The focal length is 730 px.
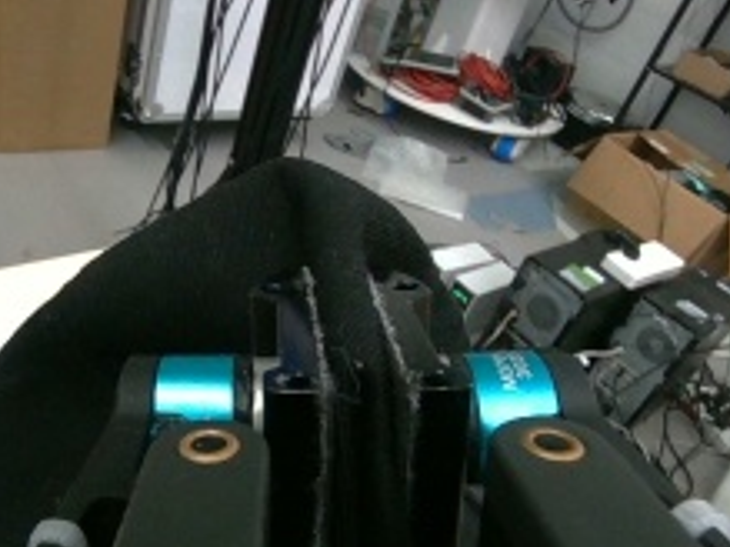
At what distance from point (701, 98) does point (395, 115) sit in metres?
1.233

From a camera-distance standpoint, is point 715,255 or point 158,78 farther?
point 715,255

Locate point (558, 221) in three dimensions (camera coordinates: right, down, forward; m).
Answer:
(0.680, -0.184, 2.737)

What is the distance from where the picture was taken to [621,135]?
2.780m

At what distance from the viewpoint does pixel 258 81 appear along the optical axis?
56.95 inches

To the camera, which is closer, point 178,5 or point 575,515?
point 575,515

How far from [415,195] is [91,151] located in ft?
3.565

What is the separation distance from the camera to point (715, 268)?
246.1 cm

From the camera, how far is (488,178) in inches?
112.17

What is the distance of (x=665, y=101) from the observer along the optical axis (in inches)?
127.75

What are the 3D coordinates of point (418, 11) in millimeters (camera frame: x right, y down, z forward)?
(210, -1091, 3105)

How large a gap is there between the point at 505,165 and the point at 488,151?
0.375 feet

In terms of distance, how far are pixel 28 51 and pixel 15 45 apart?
3.9 cm

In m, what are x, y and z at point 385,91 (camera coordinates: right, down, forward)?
(0.069, -0.721, 2.937)

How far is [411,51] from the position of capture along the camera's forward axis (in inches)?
120.13

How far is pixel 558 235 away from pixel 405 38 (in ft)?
3.540

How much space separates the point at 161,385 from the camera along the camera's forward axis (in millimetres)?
83

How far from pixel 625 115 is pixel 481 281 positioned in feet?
5.312

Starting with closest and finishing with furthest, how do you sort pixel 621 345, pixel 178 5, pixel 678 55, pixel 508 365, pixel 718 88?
pixel 508 365
pixel 621 345
pixel 178 5
pixel 718 88
pixel 678 55

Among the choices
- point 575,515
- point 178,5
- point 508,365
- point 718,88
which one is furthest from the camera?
point 718,88

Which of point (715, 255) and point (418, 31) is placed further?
point (418, 31)

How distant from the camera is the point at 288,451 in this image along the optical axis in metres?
0.082

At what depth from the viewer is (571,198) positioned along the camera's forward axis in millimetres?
2936
